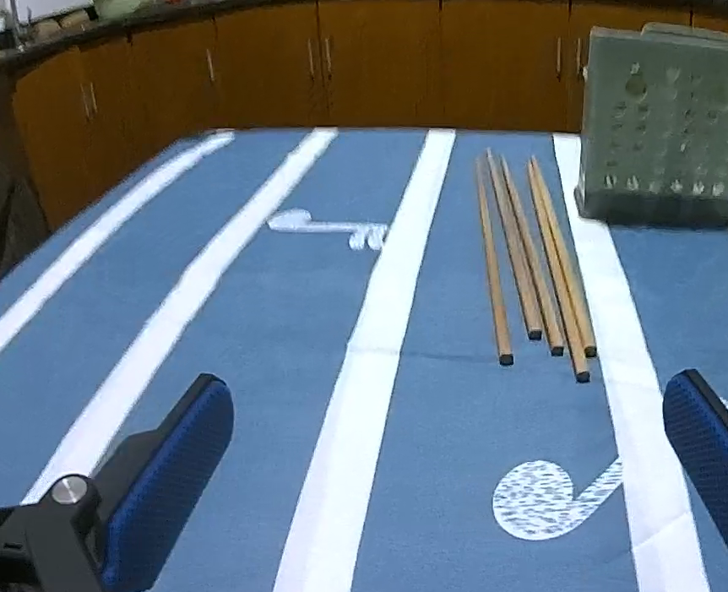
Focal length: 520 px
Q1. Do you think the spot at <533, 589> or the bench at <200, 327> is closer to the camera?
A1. the spot at <533, 589>

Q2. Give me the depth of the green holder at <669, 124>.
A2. 30.3 centimeters

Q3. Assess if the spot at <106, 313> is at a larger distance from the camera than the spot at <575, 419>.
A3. yes

